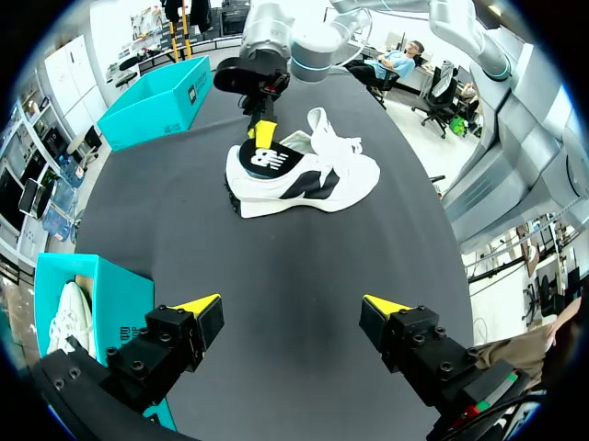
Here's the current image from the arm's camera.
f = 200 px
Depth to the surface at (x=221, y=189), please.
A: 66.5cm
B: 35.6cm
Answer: B
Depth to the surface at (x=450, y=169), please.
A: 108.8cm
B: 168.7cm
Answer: B
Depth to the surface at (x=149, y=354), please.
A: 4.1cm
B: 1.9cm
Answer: A
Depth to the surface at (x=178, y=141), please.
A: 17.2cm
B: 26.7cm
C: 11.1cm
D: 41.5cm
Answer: D
